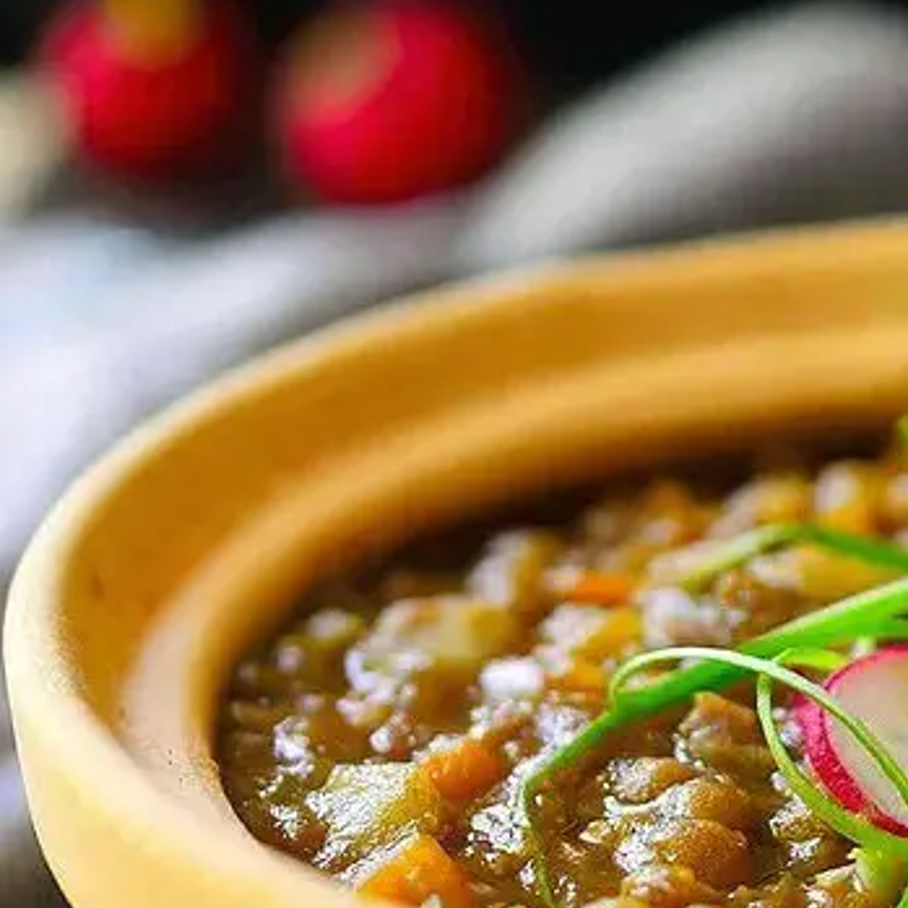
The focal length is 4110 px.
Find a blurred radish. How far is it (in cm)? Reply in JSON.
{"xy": [396, 97], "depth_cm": 55.1}
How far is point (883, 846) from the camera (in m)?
0.285
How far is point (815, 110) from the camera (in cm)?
47.0
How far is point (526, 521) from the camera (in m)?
0.357
